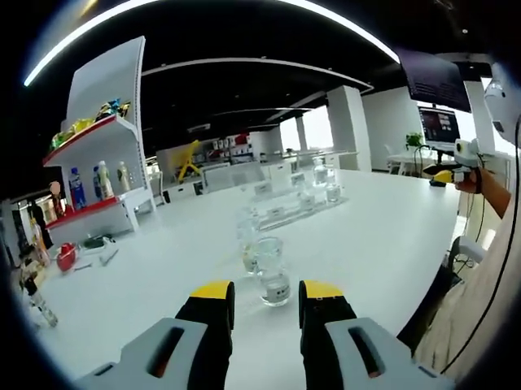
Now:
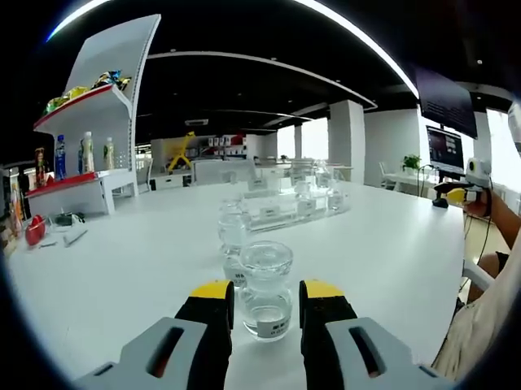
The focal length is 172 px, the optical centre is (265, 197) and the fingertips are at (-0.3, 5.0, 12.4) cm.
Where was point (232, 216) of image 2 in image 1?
[245, 222]
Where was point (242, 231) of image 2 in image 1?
[252, 232]
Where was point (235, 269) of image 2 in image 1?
[251, 259]
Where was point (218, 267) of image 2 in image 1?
[237, 261]
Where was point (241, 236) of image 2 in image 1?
[252, 236]
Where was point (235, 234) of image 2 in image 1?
[248, 235]
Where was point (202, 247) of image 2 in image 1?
[223, 247]
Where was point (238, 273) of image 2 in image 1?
[253, 261]
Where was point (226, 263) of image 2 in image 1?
[244, 257]
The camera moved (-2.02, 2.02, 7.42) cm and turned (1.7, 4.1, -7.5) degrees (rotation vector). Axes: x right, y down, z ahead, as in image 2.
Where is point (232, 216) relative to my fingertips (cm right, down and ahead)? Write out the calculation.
Match in image 1: (245, 222)
Lens distortion: small
With the camera's turn undone = (245, 222) rotated by (-1.7, -4.1, 7.5) degrees = (229, 224)
Parallax in y = 224 - 216 = 8 px, too small to triangulate
Estimated depth ≈ 19.9 cm
Right of the camera = (x - centre x) · depth / focal length = (232 - 265) · 19.9 / 172 = -3.8 cm
Down from the camera = (y - centre y) · depth / focal length = (216 - 197) · 19.9 / 172 = 2.2 cm
Offset = (right, down, depth) - fingertips = (-3.8, 2.2, 19.9) - (-0.3, 5.0, 12.4) = (-3.5, -2.8, 7.5) cm
Between the fingers? no
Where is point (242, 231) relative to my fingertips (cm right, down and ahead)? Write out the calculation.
Match in image 1: (252, 232)
Lens distortion: small
With the camera's turn undone = (252, 232) rotated by (-1.7, -4.1, 7.5) degrees = (235, 235)
Parallax in x = 235 - 242 = -7 px, too small to triangulate
Estimated depth ≈ 18.8 cm
Right of the camera = (x - centre x) · depth / focal length = (242 - 265) · 18.8 / 172 = -2.5 cm
Down from the camera = (y - centre y) · depth / focal length = (231 - 197) · 18.8 / 172 = 3.7 cm
Offset = (right, down, depth) - fingertips = (-2.5, 3.7, 18.8) - (-0.3, 5.0, 12.4) = (-2.2, -1.3, 6.4) cm
Between the fingers? no
